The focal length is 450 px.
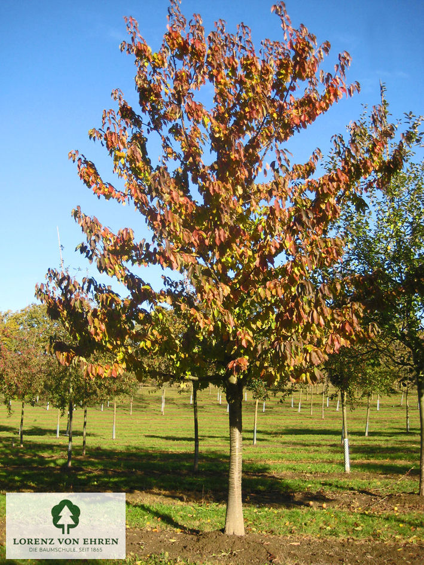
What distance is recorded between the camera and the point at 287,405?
231 feet

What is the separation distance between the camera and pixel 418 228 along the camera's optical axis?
11.3 m

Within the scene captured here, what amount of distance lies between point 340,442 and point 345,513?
2062 centimetres

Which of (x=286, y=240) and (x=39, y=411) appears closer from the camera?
(x=286, y=240)

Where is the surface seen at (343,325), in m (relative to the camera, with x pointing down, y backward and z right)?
(0.71, -7.50, 2.17)

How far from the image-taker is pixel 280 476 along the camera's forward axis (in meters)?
16.7

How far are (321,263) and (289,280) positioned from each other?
124 centimetres

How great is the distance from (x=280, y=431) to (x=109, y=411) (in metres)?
30.5

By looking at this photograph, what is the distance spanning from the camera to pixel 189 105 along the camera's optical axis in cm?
830

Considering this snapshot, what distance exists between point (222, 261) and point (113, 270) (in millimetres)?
1877

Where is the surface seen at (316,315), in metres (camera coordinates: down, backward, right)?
(0.48, -6.56, 1.51)

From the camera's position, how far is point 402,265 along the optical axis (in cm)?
1155

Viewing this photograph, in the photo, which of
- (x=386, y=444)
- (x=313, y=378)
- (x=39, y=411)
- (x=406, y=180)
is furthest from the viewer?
(x=39, y=411)

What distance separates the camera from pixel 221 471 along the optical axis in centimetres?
1823

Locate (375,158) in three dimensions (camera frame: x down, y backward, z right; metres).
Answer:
(-2.35, -8.60, 3.09)

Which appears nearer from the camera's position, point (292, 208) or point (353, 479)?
point (292, 208)

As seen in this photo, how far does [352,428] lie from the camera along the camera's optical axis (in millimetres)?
41031

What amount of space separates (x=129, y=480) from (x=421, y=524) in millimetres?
9624

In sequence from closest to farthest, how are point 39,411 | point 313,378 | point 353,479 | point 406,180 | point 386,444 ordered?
point 313,378, point 406,180, point 353,479, point 386,444, point 39,411

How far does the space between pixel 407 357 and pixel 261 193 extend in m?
7.44

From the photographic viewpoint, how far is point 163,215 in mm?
7469

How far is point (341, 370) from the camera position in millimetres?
12789

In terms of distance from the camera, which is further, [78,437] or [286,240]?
[78,437]
